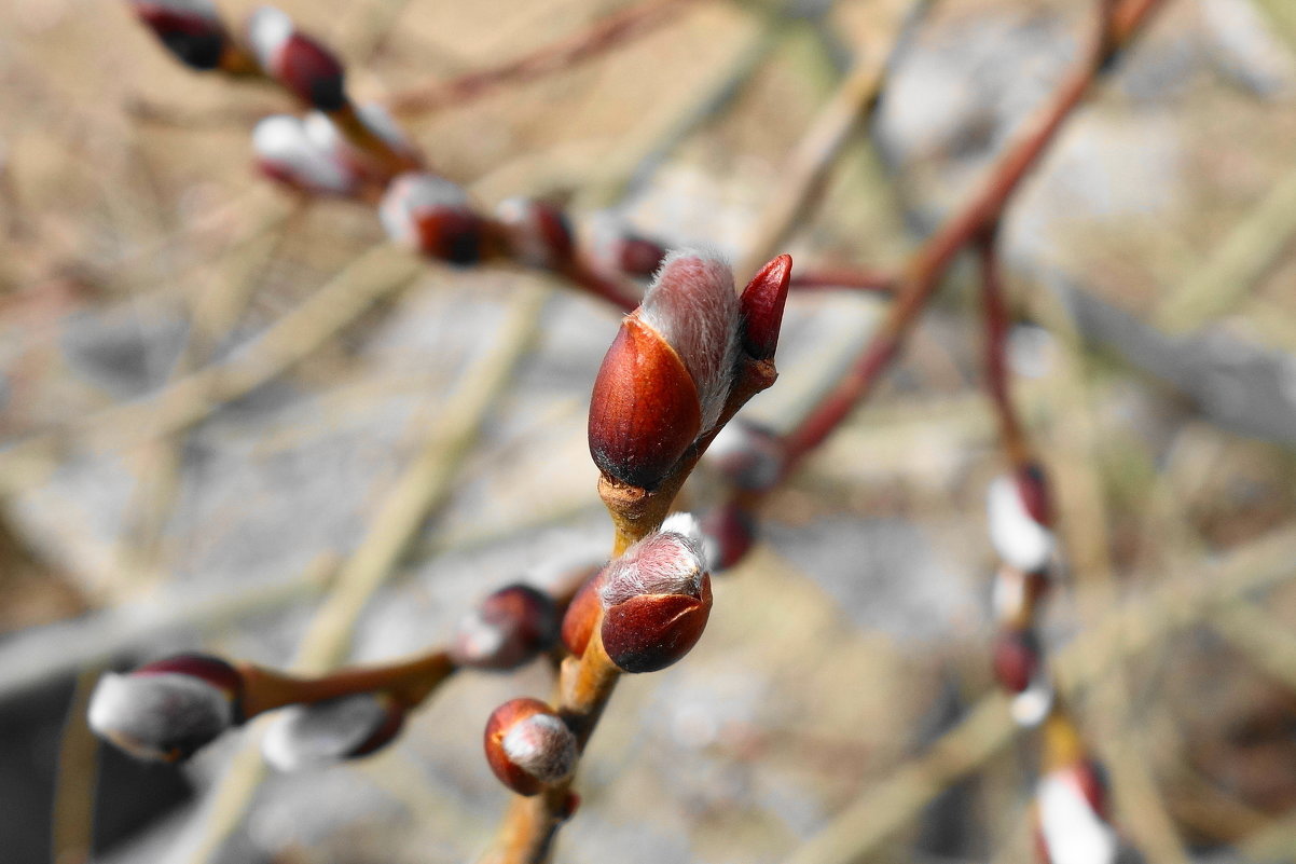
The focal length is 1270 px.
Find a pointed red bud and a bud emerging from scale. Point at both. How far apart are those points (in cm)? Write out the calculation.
Pointed red bud: pixel (656, 599), depth ~ 7.1 cm
Bud emerging from scale: pixel (665, 371), depth ~ 6.8 cm
Offset in the image plane ~ 1.3 cm
Depth offset = 7.1 - 6.8 = 0.3 cm
Total distance = sqrt(offset in the image plane**2 + depth offset**2) = sqrt(1.3**2 + 0.3**2) = 1.3 cm
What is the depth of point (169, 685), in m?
0.102
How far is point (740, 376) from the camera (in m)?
0.071
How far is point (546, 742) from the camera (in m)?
0.084
